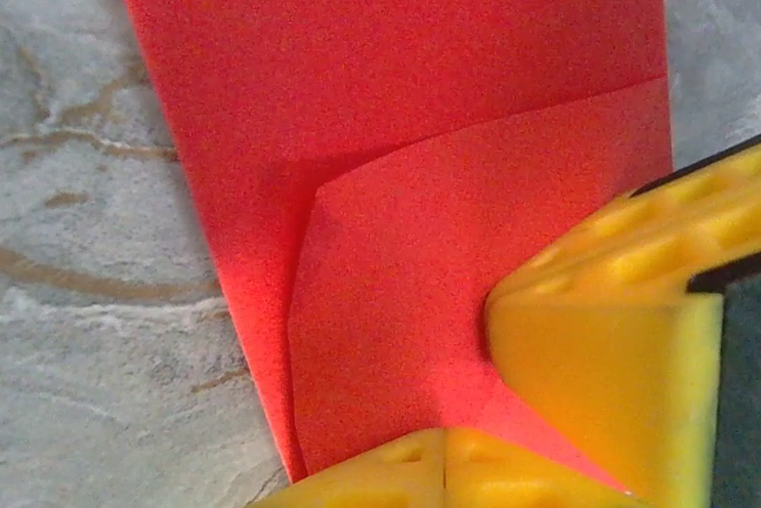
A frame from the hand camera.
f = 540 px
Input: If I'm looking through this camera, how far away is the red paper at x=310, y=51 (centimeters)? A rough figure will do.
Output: about 7 centimeters
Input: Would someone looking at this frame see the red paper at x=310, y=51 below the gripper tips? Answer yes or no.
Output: no
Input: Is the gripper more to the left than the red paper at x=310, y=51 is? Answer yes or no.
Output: no
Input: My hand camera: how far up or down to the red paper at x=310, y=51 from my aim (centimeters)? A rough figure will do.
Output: up by 7 centimeters
